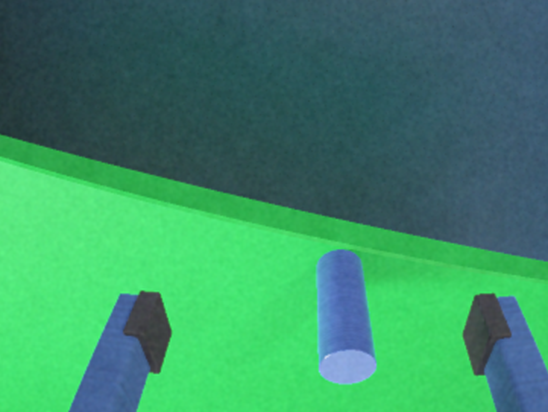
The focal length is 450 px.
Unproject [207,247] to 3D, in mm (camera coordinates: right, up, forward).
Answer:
(-42, -26, 282)

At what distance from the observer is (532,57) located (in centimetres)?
98.1

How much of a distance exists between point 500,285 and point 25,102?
129.6 cm

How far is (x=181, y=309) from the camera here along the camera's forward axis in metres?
0.315

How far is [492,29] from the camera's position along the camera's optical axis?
95.7 centimetres

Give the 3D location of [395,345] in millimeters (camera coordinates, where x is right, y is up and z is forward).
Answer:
(90, -108, 323)

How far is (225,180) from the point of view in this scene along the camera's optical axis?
124.3 cm

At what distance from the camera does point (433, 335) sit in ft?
1.035

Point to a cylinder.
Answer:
(343, 320)

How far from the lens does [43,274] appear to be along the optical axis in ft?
1.020

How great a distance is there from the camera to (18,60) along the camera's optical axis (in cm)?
108.9

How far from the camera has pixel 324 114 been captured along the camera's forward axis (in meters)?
1.120
